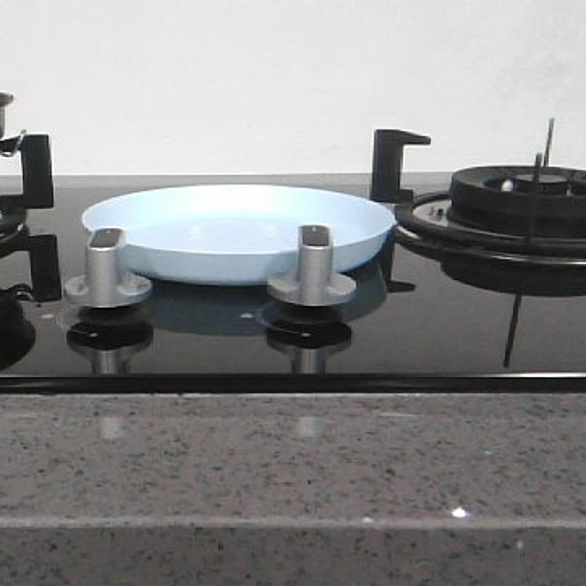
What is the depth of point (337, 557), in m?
0.24
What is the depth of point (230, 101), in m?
0.76
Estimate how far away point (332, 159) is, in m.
0.78
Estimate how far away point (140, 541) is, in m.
0.24
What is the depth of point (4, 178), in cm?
79.4
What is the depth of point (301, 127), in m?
0.77
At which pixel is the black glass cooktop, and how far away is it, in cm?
(418, 321), 83.5 cm
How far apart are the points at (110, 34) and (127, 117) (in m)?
0.07
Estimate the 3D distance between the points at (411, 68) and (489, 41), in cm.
7.4
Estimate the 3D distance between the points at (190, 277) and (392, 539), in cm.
20.8
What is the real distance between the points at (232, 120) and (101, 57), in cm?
13.7
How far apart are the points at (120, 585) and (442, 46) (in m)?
0.68
